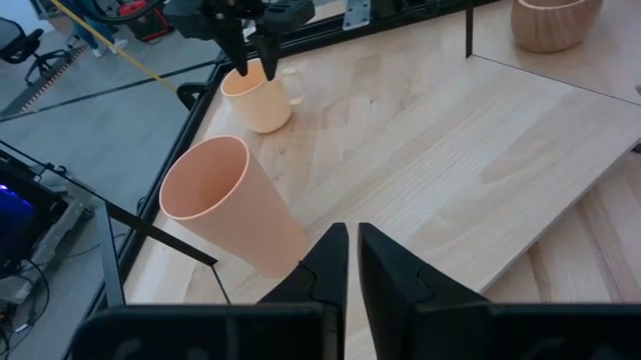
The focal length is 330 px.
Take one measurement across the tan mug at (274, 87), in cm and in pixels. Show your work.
Real size ~ 12.4 cm
Edges: (233, 112), (300, 73)
Size in the image = sqrt((300 - 233)**2 + (112 - 73)**2) = 78 px
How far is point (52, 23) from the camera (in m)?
4.925
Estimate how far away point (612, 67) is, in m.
0.374
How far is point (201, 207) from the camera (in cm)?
27.0
